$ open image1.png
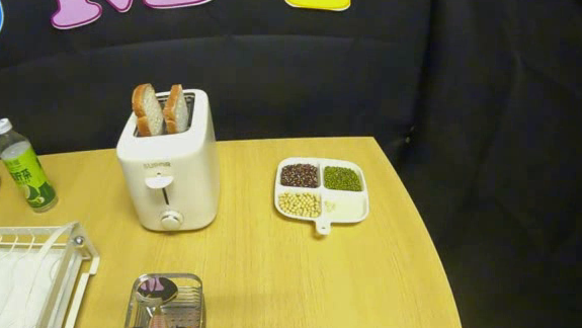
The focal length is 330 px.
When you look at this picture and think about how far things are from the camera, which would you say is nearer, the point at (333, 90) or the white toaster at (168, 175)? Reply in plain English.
Of the point at (333, 90) and the white toaster at (168, 175), the camera is closer to the white toaster at (168, 175).
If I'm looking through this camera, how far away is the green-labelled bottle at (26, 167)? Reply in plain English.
The z-distance from the camera to the green-labelled bottle at (26, 167) is 16.2 inches.
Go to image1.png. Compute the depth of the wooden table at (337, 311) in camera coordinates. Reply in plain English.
Relative to the camera, the wooden table at (337, 311) sits at a depth of 14.5 inches.
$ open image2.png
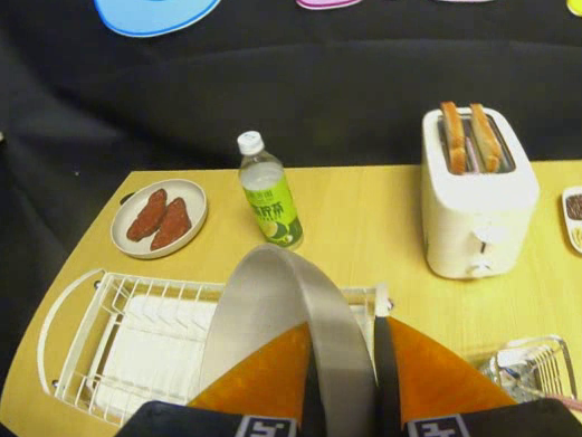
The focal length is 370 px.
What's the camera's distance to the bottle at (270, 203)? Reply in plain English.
The distance from the camera to the bottle at (270, 203) is 18.2 inches.
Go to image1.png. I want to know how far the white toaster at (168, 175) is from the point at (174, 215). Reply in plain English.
distance from the white toaster at (168, 175) to the point at (174, 215) is roughly 3.0 inches
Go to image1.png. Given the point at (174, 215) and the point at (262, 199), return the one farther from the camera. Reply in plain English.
Given the point at (174, 215) and the point at (262, 199), the farther one from the lens is the point at (262, 199).
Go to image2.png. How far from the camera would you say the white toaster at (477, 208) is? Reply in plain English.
The z-distance from the camera to the white toaster at (477, 208) is 13.0 inches.
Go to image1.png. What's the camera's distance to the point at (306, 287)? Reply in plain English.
The point at (306, 287) is at a depth of 15.6 inches.
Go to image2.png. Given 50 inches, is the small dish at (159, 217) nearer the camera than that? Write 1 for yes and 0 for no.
1
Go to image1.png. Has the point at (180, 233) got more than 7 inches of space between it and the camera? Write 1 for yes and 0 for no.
1
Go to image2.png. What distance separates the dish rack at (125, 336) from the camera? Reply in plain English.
The distance from the camera to the dish rack at (125, 336) is 18.1 inches.
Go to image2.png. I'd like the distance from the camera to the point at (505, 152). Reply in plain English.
From where the picture was taken, the point at (505, 152) is about 14.6 inches away.
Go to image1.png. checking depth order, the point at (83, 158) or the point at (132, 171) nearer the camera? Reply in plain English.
For the point at (83, 158) versus the point at (132, 171), closer to the camera is the point at (132, 171).
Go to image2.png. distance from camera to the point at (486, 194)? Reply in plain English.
From the lens, the point at (486, 194) is about 13.0 inches away.
